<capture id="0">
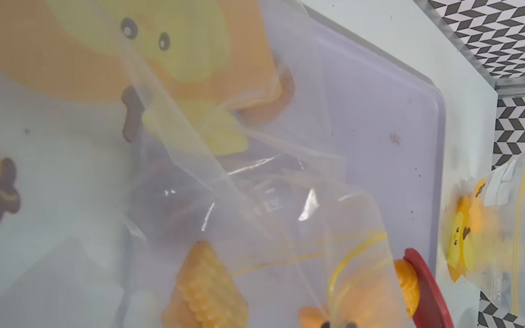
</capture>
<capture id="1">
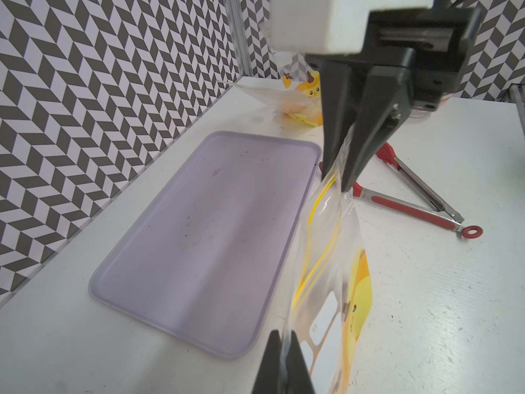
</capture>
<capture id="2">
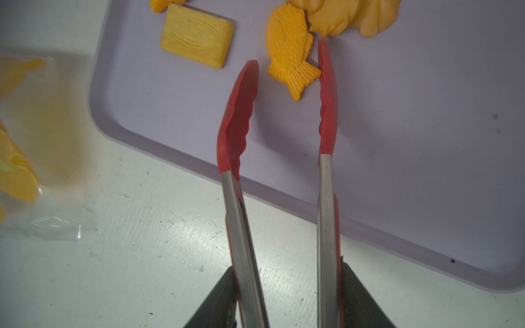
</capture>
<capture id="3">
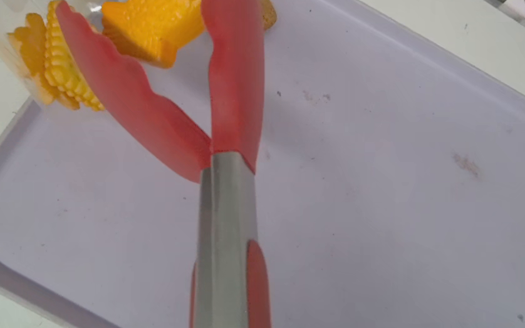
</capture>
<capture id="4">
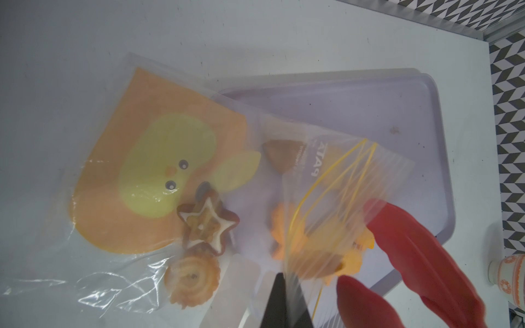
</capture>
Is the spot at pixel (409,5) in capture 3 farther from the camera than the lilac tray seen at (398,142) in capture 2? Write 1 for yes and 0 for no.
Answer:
1
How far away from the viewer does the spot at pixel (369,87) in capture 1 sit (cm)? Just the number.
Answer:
15.0
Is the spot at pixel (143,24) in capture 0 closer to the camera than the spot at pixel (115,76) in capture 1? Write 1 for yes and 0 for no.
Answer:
1
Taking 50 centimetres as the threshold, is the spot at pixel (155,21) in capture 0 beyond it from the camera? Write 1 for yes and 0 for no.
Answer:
0
